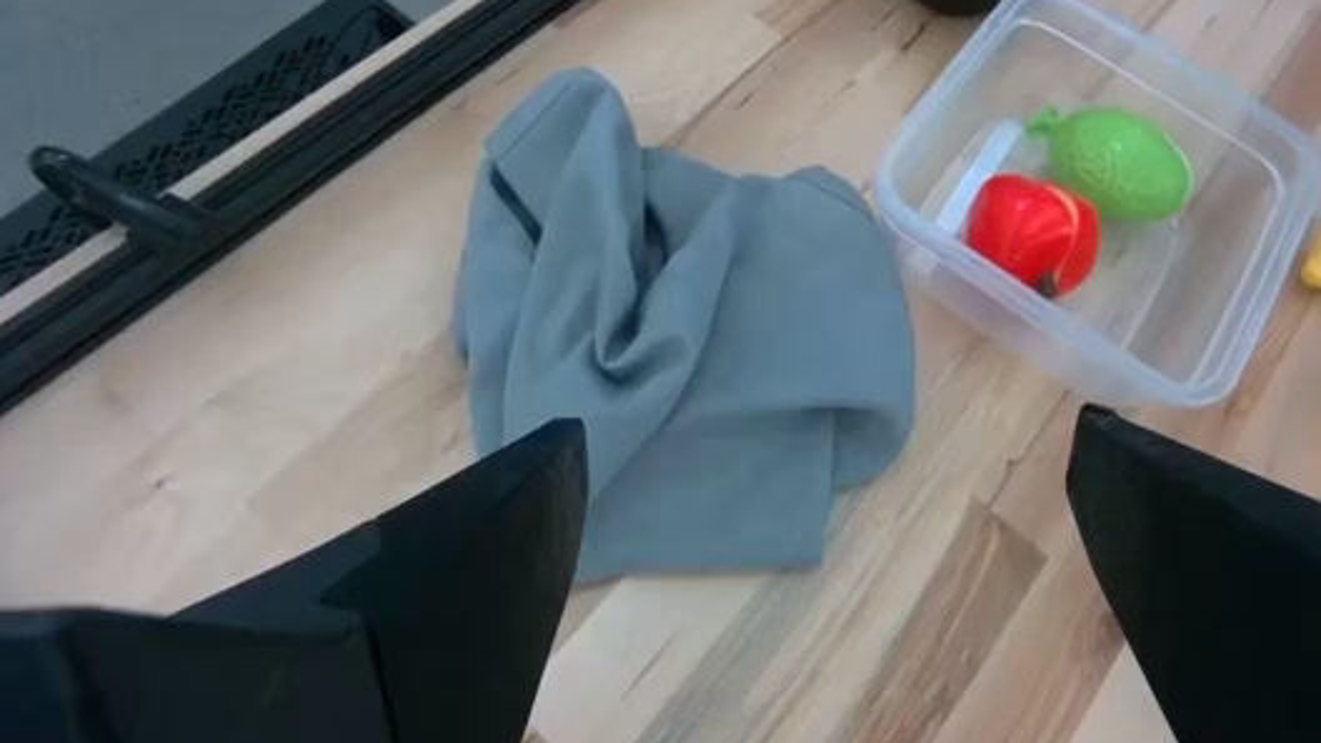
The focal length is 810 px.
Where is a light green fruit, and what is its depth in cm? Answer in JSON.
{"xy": [1122, 163], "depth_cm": 39.1}
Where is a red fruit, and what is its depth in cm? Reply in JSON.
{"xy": [1032, 233], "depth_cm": 35.2}
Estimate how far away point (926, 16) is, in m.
0.474
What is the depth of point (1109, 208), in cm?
39.9
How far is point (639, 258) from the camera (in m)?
0.313
